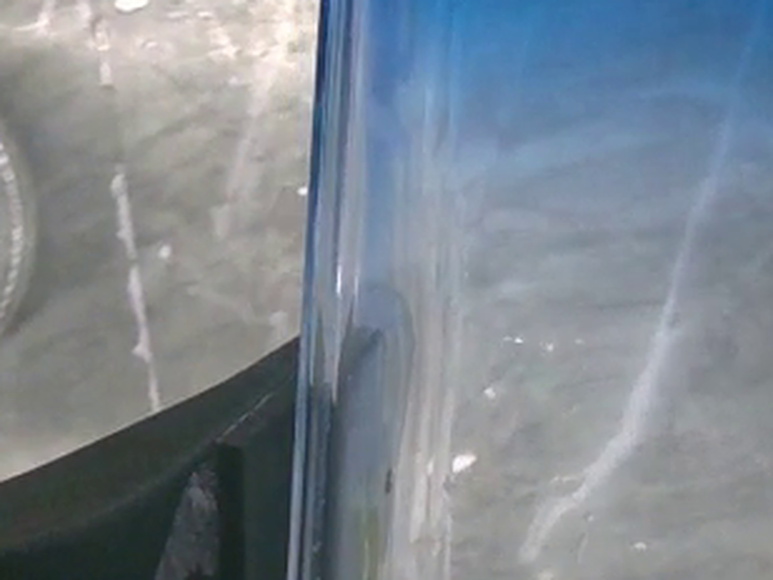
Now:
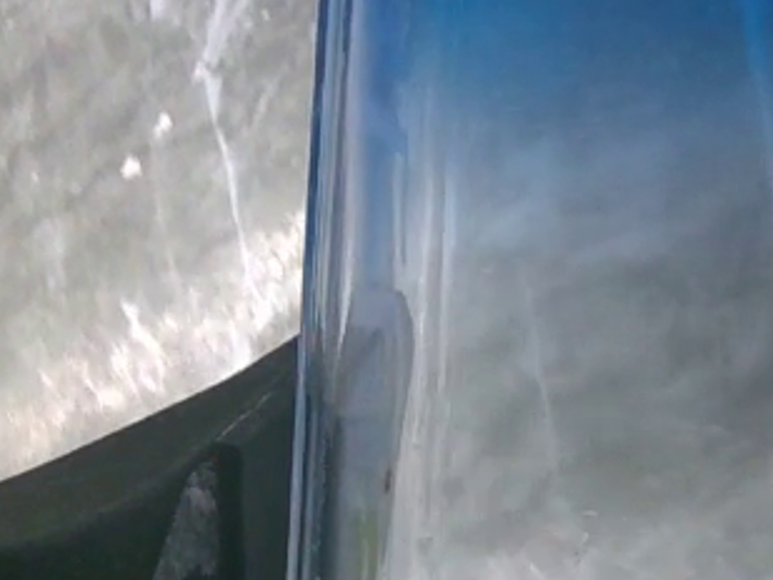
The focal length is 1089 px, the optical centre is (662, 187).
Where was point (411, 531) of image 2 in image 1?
moved
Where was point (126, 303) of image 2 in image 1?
out of view
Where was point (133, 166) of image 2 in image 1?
out of view
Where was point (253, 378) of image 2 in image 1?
on the gripper
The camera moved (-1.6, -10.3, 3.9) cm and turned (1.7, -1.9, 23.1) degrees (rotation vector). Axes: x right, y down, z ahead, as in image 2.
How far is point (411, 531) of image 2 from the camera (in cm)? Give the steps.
Same point in image 1: it moved, so can't triangulate
Estimated depth: about 10.2 cm
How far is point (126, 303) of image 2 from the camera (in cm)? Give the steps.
Same point in image 1: out of view, so can't triangulate
Estimated depth: about 22.2 cm
